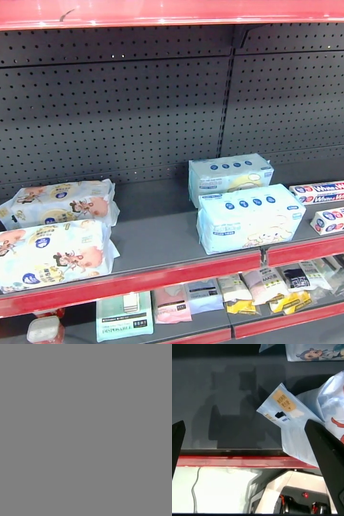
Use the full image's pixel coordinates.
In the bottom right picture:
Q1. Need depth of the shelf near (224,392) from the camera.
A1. About 21.8 cm

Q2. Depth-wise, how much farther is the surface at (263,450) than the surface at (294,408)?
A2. About 8.0 cm

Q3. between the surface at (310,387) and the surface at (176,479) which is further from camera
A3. The surface at (176,479)

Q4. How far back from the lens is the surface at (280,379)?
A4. About 22.7 cm

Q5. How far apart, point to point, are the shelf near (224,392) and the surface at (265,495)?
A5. About 76.3 cm

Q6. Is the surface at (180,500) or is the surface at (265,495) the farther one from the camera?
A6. The surface at (180,500)

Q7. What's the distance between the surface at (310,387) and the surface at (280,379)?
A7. About 4.2 cm

